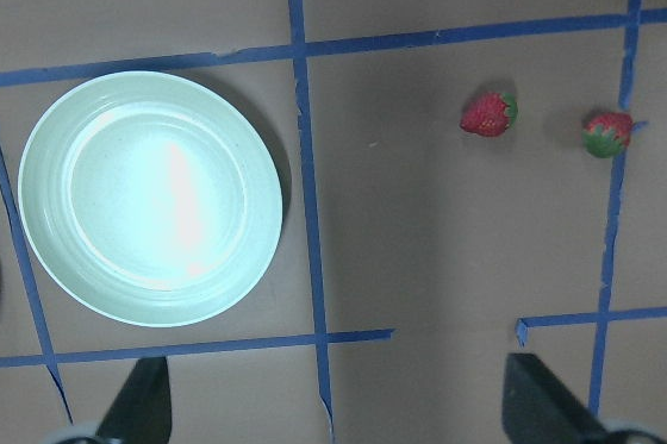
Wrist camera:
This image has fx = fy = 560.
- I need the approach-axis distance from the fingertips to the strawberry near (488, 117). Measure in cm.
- Around 25.1 cm forward.
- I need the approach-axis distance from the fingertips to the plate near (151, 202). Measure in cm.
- Around 28.0 cm forward.
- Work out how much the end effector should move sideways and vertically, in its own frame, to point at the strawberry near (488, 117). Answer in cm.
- The gripper should go 11.8 cm right and 7.0 cm up.
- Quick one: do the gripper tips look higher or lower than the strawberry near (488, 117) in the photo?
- In the photo, the gripper tips appear lower than the strawberry near (488, 117).
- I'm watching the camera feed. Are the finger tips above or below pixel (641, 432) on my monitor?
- The finger tips appear above pixel (641, 432) in the image.
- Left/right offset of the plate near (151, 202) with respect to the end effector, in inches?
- Roughly 5.1 in left for the plate near (151, 202).
